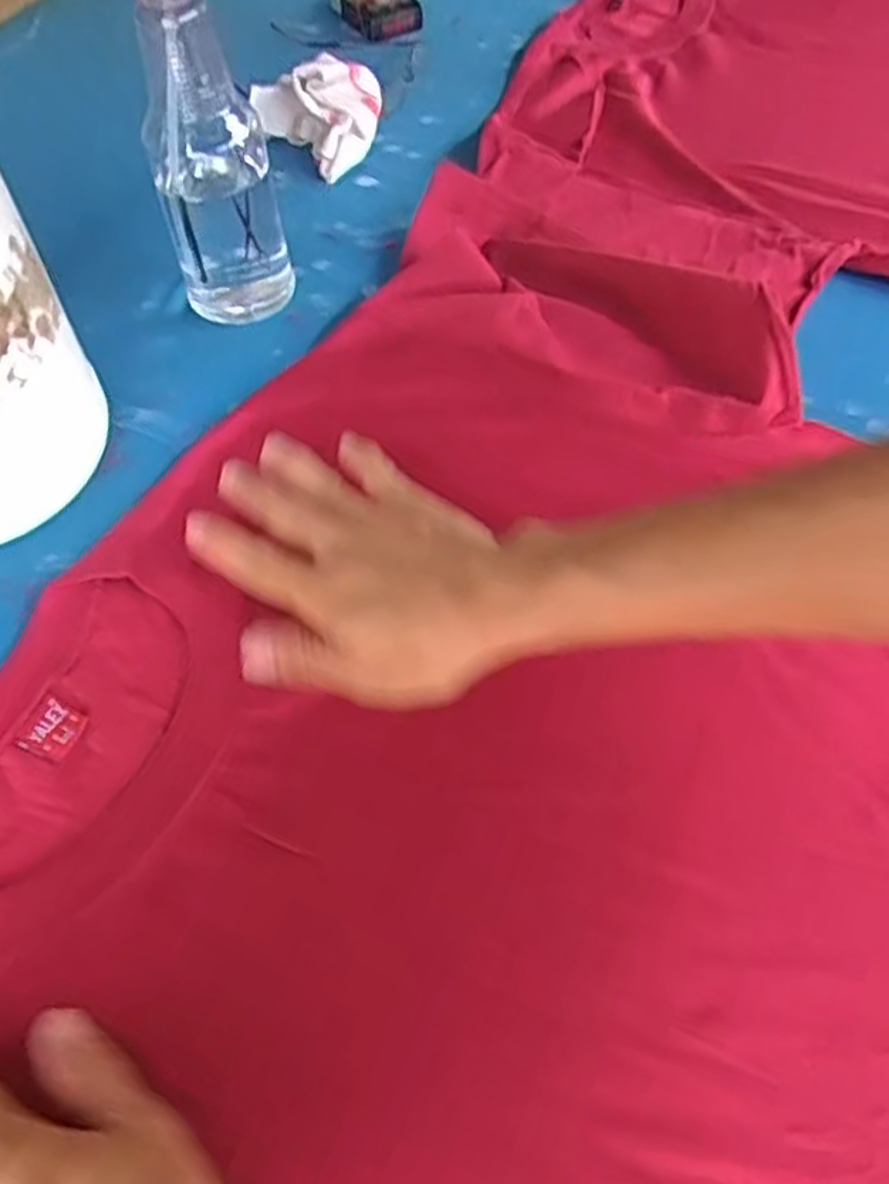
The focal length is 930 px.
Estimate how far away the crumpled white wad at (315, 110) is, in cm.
67.9
